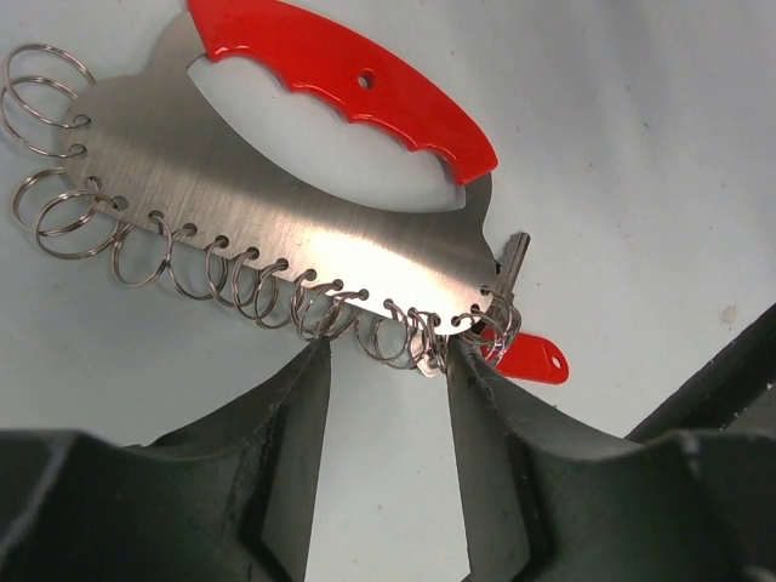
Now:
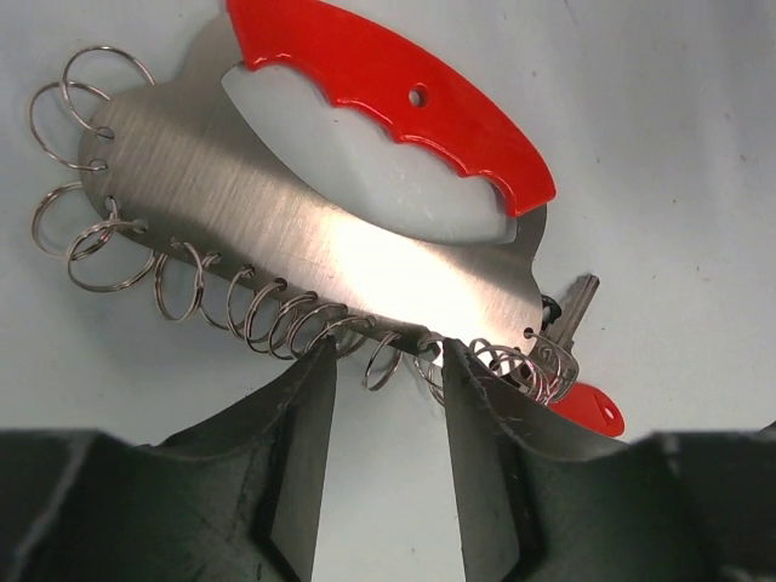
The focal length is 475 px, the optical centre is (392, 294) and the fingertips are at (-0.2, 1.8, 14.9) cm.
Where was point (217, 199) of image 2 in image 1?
[190, 177]
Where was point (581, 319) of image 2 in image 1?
[518, 273]
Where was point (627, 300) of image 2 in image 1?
[557, 254]
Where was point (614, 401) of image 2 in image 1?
[561, 351]
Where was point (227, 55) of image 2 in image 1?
[191, 48]
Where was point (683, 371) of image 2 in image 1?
[616, 321]
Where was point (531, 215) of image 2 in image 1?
[477, 183]
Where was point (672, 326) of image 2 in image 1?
[600, 278]
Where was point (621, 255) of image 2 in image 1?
[549, 214]
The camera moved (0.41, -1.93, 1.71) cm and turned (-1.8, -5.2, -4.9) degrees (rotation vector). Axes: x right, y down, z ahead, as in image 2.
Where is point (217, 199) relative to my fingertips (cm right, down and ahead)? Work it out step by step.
In image 1: (190, 177)
Lens distortion: small
Without the rotation = (190, 177) rotated by (1.8, 5.2, 4.9) degrees = (249, 150)
Disparity in y = 150 - 199 = -49 px
Pixels from centre = 150 - 294 = -144 px
Depth = (focal length · move down - pixels from centre · move ahead) / disparity = (475 · (-1.93) - (-144) · 1.71) / (-49) = (-916.75 - (-246.24)) / (-49) = -670.51 / (-49) = 13.7 cm
Right of the camera = (x - centre x) · depth / focal length = (217 - 392) · 13.7 / 475 = -5.0 cm
Down from the camera = (y - centre y) · depth / focal length = (199 - 294) · 13.7 / 475 = -2.7 cm
Offset = (right, down, depth) - fingertips = (-5.0, -2.7, 13.7) - (-0.2, 1.8, 14.9) = (-4.8, -4.5, -1.2) cm
If I closed now, would that point be between the fingertips? no
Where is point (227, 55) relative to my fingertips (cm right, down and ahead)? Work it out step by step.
In image 1: (191, 48)
Lens distortion: small
Without the rotation = (191, 48) rotated by (1.8, 5.2, 4.9) degrees = (259, 23)
Disparity in x = 259 - 227 = 32 px
Pixels from centre = 259 - 392 = -133 px
Depth = (focal length · move right - pixels from centre · move ahead) / disparity = (475 · 0.41 - (-133) · 1.71) / 32 = (194.75 - (-227.43)) / 32 = 422.18 / 32 = 13.2 cm
Right of the camera = (x - centre x) · depth / focal length = (227 - 392) · 13.2 / 475 = -4.6 cm
Down from the camera = (y - centre y) · depth / focal length = (55 - 294) · 13.2 / 475 = -6.6 cm
Offset = (right, down, depth) - fingertips = (-4.6, -6.6, 13.2) - (-0.2, 1.8, 14.9) = (-4.4, -8.4, -1.7) cm
If I closed now, would that point be between the fingertips? no
